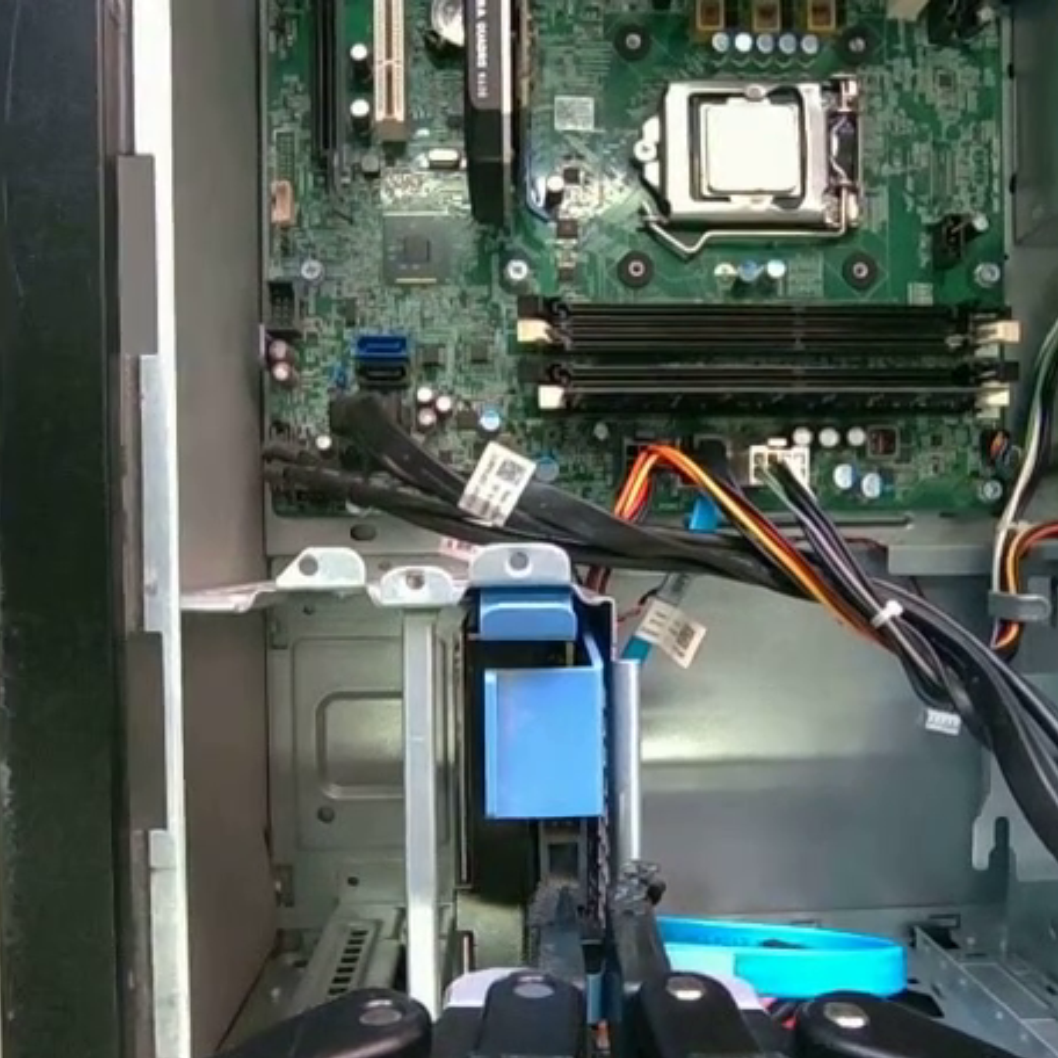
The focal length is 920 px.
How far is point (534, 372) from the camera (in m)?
0.29
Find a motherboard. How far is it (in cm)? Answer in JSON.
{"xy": [590, 230], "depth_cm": 29.8}
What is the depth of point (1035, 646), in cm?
28.0
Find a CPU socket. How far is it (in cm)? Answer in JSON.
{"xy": [745, 161], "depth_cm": 29.6}
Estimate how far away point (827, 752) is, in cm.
32.3
